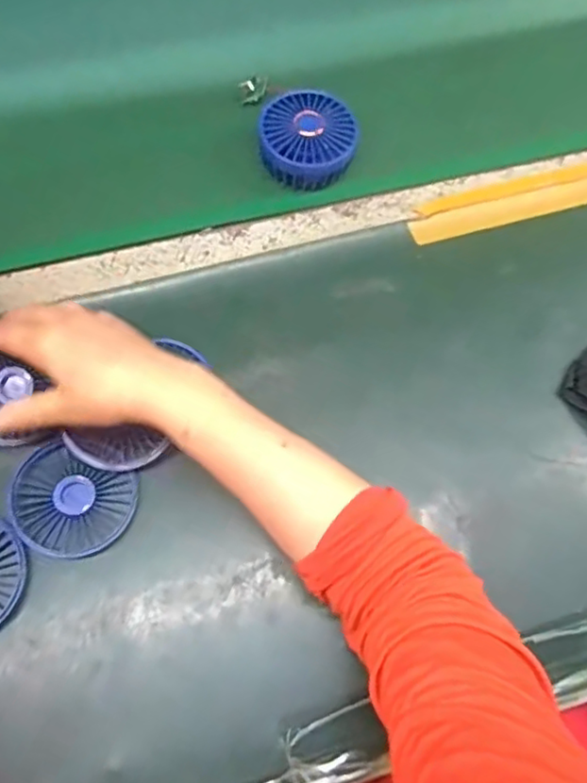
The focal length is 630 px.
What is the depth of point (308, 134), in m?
0.569
